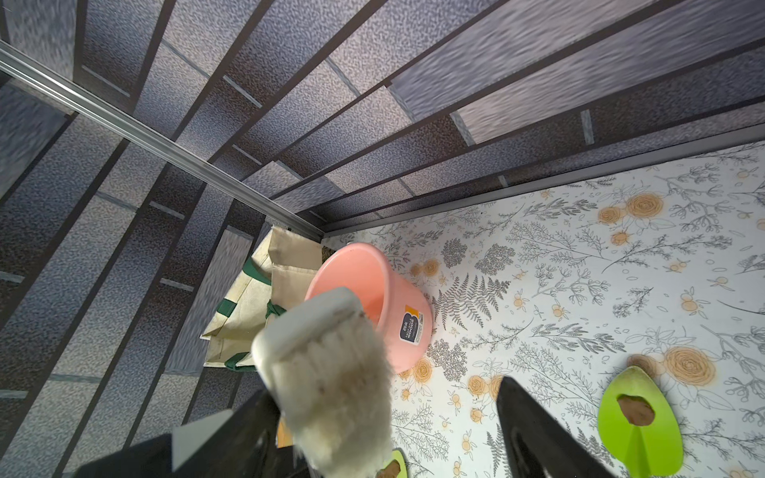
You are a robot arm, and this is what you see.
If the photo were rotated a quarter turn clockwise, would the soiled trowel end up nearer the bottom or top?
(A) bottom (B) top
A

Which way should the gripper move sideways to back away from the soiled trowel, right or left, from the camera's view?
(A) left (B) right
A

